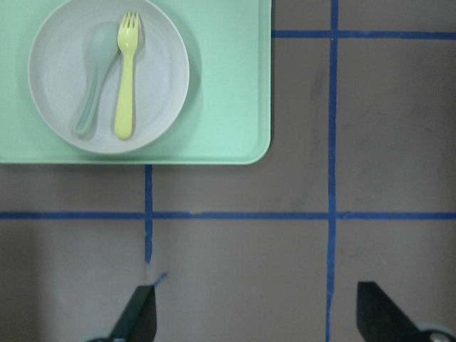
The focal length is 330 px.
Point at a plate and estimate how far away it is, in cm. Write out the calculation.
Pixel: (59, 78)
Edge pixels: (28, 76), (189, 76)
Apparent size = 189 - 28 = 161 px
Real size ≈ 19.8 cm
Depth = focal length · real size / apparent size = 330 · 19.8 / 161 = 40.6 cm
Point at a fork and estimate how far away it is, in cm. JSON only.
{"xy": [129, 30], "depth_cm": 41.2}
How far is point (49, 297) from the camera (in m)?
0.438
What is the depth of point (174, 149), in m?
0.431
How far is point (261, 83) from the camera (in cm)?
42.7
